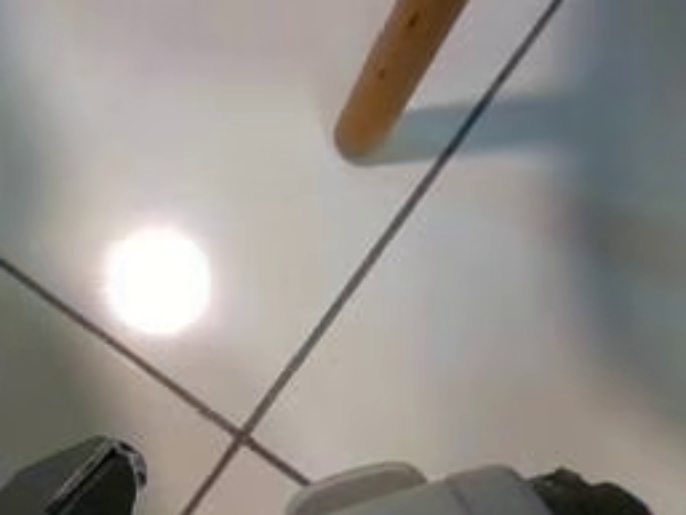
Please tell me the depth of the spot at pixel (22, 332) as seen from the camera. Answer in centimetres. 50.1
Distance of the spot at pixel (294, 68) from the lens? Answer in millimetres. 515
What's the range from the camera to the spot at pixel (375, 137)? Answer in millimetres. 486
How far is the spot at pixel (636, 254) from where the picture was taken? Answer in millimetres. 495
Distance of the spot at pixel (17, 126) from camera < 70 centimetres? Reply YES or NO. YES
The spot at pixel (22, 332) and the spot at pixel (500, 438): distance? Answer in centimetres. 22.2
